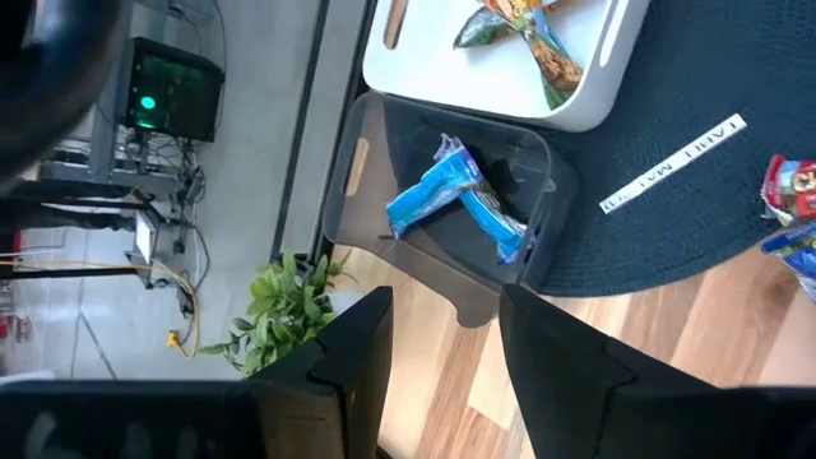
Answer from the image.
Which is nearer the gripper: the white bin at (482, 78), or the white label at (735, 123)?
[A] the white bin [B] the white label
-> [B]
